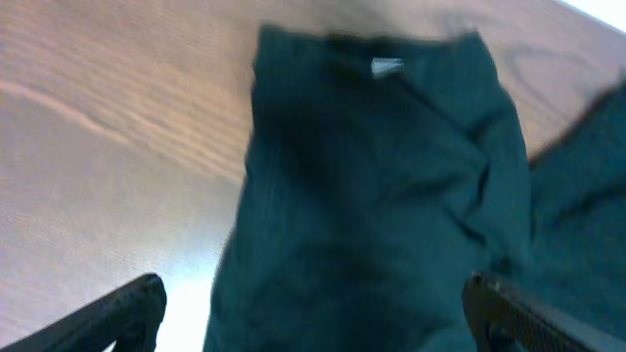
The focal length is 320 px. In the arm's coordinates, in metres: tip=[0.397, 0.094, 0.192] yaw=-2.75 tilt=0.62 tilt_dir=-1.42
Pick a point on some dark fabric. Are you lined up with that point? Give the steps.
Dark fabric: at (387, 205)
Spot straight below the gripper: (279, 243)
Error right in the image ≈ 0.102 m
Error up in the image ≈ 0.036 m
Image right, in the arm's axes = (cos(yaw), sin(yaw)) = (cos(-2.75), sin(-2.75)) = (-0.924, -0.382)
Image up, in the arm's axes = (-sin(yaw), cos(yaw)) = (0.382, -0.924)
Move = error right × image right + error up × image up = 0.102 × (-0.924, -0.382) + 0.036 × (0.382, -0.924) = (-0.080, -0.072) m
Target = tip + move = (0.397, 0.094) + (-0.080, -0.072) = (0.317, 0.022) m
Length of the move = √((-0.080)² + (-0.072)²) = 0.108 m
Lined up (within 0.02 m)? 0.108 ≥ 0.02, so no
